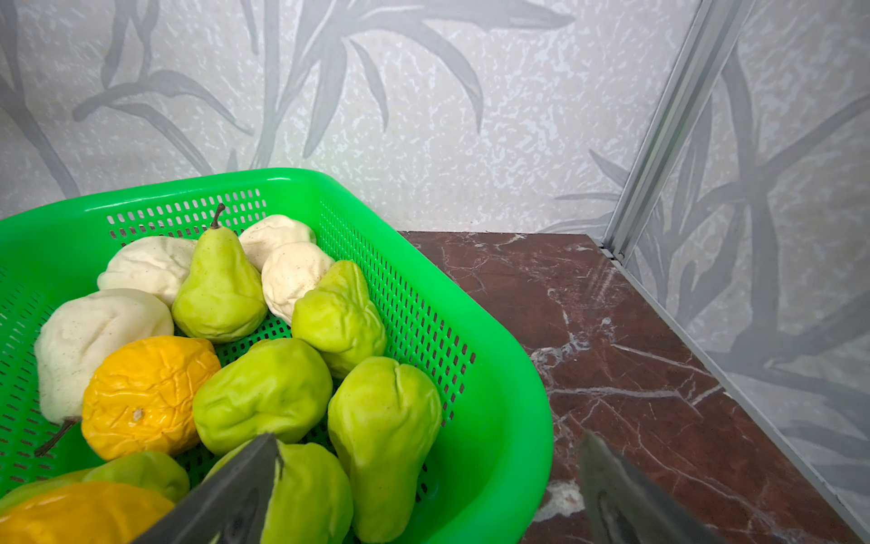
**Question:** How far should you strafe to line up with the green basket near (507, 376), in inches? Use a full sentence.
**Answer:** The off-center distance of the green basket from the gripper centerline is 1.5 inches right.

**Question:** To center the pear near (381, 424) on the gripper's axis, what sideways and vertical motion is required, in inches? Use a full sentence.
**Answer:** The alignment correction needed for the pear near (381, 424) in the gripper's frame is 0.9 inches left and 1.5 inches down.

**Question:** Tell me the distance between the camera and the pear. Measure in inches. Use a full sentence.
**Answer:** The pear is at a depth of 5.8 inches.

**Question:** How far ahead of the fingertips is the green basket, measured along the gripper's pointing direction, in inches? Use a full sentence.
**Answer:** The forward distance from the fingertips along the approach axis to the green basket is 1.8 inches.

